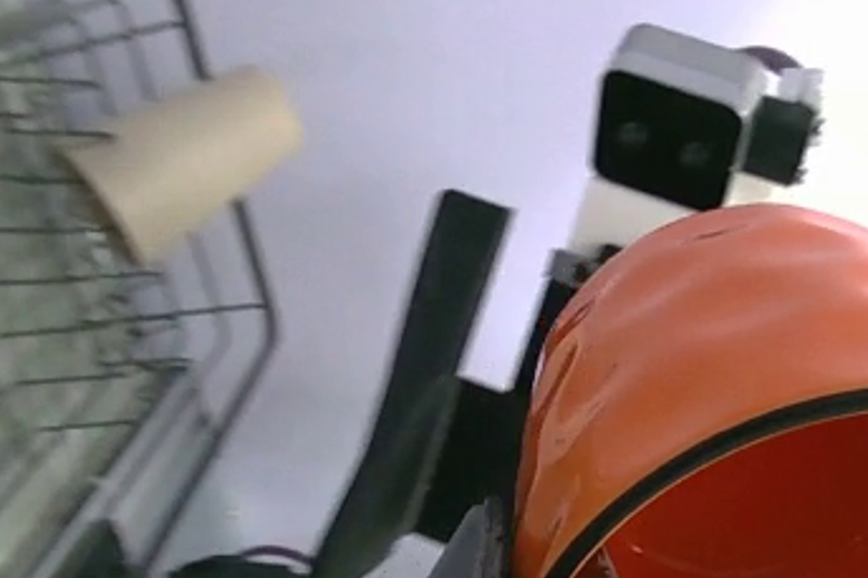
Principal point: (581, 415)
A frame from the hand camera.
Input: Identify the beige cup and give its position relative to the camera as x, y, z in mm, using the axes x right, y down, z forward.
Output: (-232, -152, 575)
